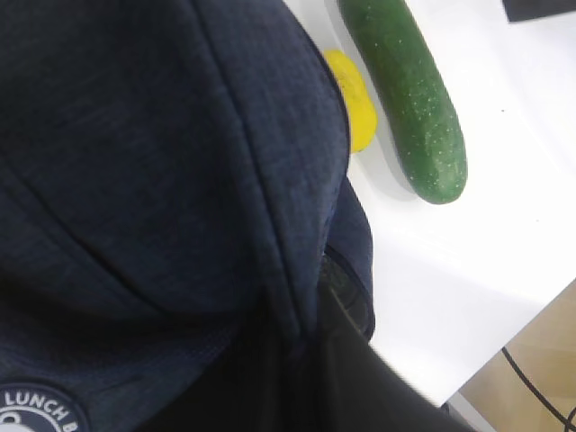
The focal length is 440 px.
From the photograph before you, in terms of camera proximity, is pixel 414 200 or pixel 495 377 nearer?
pixel 414 200

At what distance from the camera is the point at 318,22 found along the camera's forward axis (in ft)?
1.012

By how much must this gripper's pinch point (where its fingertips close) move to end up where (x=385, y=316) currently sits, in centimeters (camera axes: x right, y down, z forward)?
(6.8, 4.8, 20.2)

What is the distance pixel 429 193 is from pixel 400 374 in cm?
13.6

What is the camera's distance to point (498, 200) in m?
0.353

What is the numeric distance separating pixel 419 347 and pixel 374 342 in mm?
38

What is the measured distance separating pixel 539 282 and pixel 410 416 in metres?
0.357

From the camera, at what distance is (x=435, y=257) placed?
33.6 centimetres

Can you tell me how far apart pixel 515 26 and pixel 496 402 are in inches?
46.71

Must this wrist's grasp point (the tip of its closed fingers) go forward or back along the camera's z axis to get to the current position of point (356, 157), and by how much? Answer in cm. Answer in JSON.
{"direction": "forward", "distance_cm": 19.8}

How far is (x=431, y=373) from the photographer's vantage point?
1.093 feet

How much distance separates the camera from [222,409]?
6.6 cm

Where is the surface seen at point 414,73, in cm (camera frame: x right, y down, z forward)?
(8.1, -8.2, 28.4)

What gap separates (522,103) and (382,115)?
12.6 centimetres

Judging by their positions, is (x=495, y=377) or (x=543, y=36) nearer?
(x=543, y=36)

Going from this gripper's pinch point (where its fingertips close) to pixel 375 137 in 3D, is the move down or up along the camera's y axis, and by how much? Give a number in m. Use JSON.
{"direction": "up", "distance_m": 0.082}

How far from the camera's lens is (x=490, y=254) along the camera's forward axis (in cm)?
35.0

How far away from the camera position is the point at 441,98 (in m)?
0.286

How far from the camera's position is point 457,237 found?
1.120 feet

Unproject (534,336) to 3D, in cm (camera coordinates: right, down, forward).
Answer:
(70.6, 38.6, 128.1)

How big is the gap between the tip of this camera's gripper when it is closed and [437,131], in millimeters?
204

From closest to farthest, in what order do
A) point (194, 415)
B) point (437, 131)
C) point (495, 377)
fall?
point (194, 415) → point (437, 131) → point (495, 377)

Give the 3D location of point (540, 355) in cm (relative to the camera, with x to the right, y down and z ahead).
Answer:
(72.8, 44.6, 128.8)

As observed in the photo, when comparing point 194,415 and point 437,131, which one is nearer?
point 194,415

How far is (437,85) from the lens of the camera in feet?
0.943

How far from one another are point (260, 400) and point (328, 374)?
14 millimetres

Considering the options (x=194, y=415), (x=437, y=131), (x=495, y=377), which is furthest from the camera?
(x=495, y=377)
